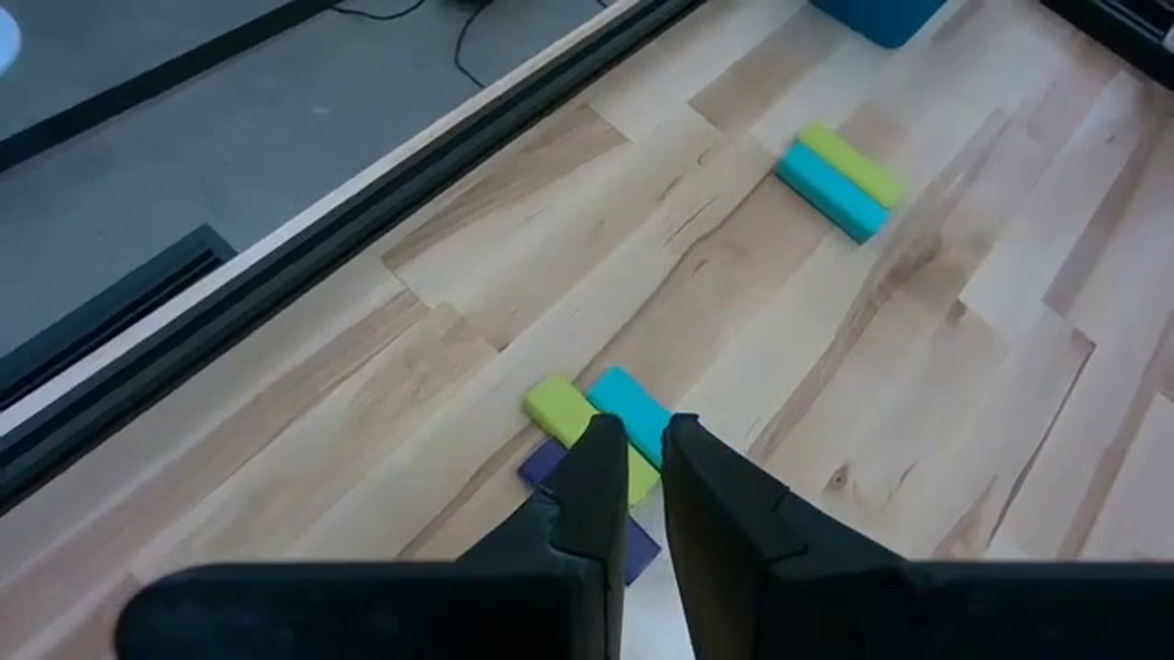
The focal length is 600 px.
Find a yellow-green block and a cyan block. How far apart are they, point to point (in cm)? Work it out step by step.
Yellow-green block: pixel (826, 143), depth: about 39.4 cm
Cyan block: pixel (804, 171), depth: about 38.3 cm
Gap across the image: about 2.9 cm
Depth gap = 39.4 - 38.3 = 1.1 cm
Total distance = sqrt(gap across the image^2 + depth gap^2) = sqrt(2.9^2 + 1.1^2) = 3.1 cm
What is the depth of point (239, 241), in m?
1.212
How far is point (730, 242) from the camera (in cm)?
37.0
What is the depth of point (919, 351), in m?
0.360
